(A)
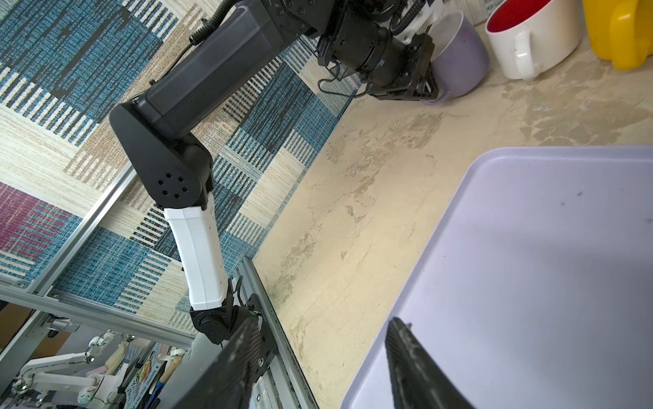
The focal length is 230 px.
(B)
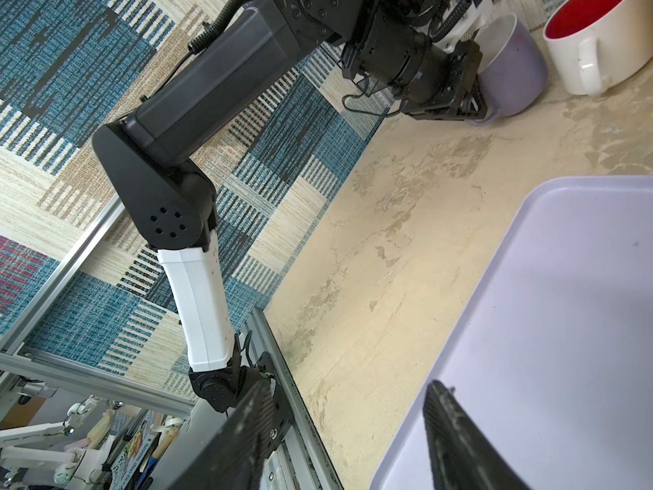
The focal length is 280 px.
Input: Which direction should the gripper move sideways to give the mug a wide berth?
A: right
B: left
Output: B
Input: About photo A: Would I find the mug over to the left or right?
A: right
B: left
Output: A
